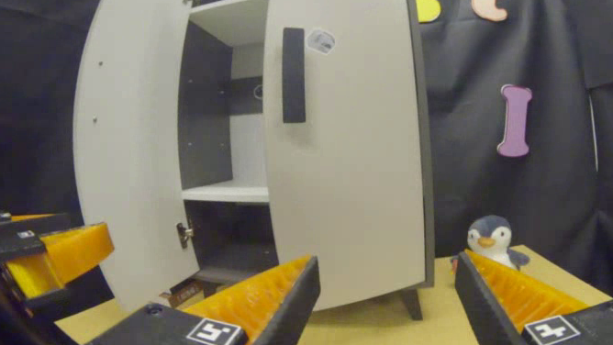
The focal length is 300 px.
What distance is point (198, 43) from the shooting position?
0.616 meters

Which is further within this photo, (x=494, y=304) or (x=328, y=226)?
(x=328, y=226)

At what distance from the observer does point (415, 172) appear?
47.6 cm

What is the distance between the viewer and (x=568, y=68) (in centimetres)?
71.1

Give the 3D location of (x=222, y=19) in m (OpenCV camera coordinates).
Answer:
(-0.222, -0.391, 0.592)

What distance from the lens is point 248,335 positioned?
87mm

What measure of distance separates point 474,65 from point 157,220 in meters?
1.085

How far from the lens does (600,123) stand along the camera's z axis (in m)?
0.662

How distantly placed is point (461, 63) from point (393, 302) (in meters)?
0.918

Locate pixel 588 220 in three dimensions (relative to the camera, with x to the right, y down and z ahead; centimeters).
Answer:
(108.0, 26.9, 75.3)

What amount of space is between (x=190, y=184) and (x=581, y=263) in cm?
143.5

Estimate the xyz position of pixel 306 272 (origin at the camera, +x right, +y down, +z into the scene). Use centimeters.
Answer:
(-0.2, 5.6, 14.1)

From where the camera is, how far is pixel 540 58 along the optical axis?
76.7cm

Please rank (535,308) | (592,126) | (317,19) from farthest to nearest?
(592,126)
(317,19)
(535,308)

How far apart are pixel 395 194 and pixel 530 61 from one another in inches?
34.98

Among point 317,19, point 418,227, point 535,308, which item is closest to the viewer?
point 535,308

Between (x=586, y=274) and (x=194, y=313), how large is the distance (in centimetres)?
144.1

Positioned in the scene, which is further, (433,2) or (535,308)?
(433,2)

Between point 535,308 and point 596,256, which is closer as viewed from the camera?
point 535,308

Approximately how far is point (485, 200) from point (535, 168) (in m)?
0.237

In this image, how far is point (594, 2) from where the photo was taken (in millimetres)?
491

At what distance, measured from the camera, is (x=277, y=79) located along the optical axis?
401 mm

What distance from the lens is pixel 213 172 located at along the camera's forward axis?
75.2cm
